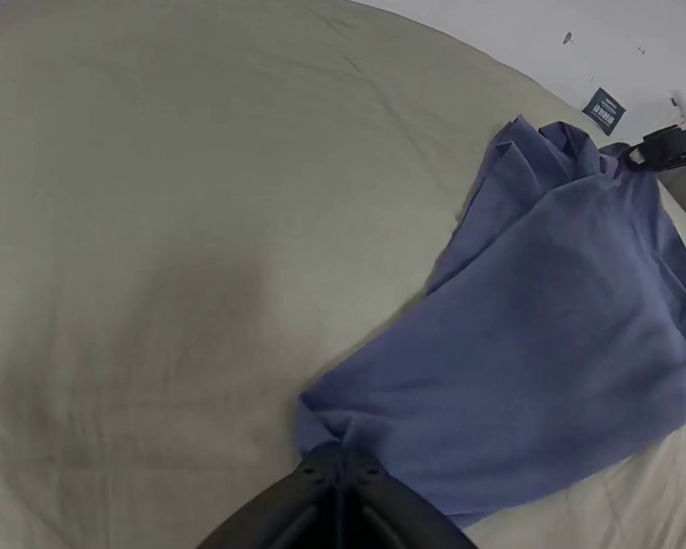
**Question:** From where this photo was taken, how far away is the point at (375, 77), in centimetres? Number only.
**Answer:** 30.3

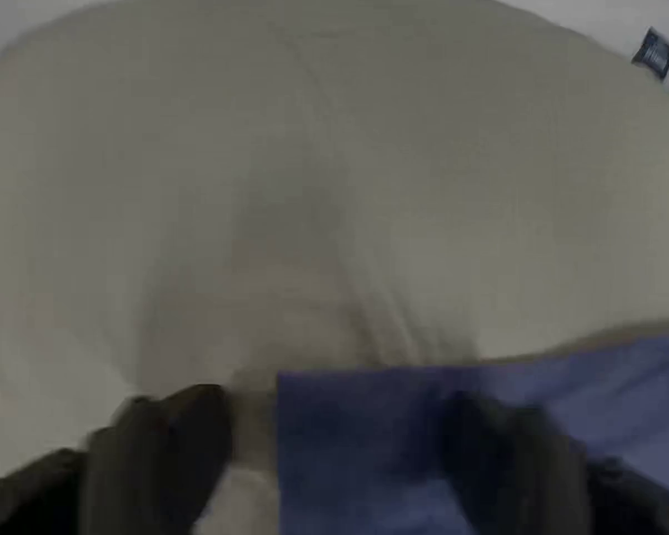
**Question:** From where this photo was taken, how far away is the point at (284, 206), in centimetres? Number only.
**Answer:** 14.9

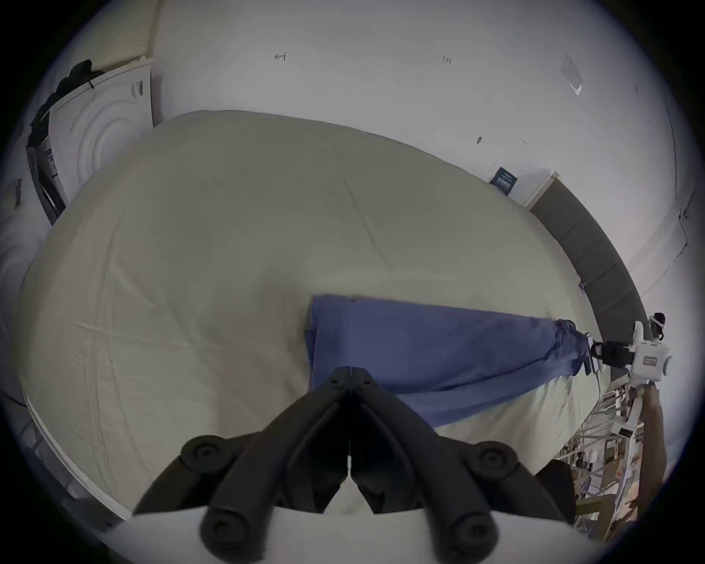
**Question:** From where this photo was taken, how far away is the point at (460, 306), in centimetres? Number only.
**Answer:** 29.1

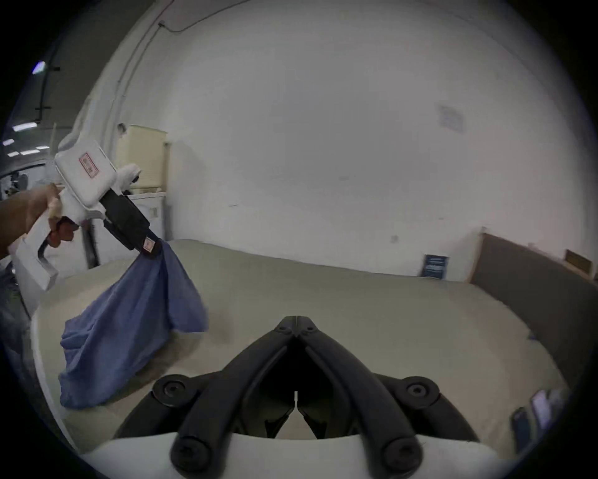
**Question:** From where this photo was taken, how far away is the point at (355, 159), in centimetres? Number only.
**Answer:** 83.8

